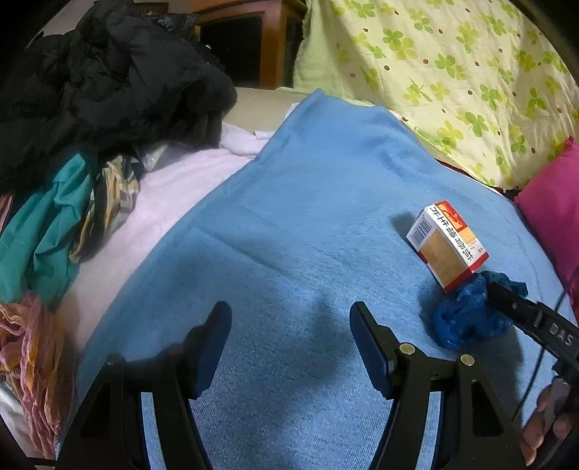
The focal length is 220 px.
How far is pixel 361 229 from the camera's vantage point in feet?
0.771

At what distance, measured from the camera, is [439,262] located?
0.617ft

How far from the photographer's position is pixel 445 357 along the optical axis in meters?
0.139

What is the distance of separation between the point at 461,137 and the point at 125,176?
864 millimetres

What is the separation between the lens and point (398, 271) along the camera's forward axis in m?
0.198

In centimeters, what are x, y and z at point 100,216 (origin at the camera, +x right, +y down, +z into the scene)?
(-23.1, -3.9, 19.9)

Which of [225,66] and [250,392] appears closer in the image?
[250,392]

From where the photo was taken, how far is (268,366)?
0.444 feet

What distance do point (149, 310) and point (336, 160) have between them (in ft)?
1.104

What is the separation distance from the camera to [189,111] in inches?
11.81

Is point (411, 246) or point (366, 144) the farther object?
point (366, 144)

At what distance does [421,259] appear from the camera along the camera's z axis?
0.211 meters

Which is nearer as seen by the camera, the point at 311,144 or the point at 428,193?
the point at 428,193

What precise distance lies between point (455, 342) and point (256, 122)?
51.4cm

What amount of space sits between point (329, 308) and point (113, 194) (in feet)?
0.962

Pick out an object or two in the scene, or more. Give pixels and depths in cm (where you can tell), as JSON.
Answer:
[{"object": "bag", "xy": [466, 318], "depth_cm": 13.4}, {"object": "carton", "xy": [447, 244], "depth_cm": 17.4}, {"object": "pink cushion", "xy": [553, 216]}]

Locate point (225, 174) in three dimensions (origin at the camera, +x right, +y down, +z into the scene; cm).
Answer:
(-9.6, -11.2, 31.5)

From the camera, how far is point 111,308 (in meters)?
0.148
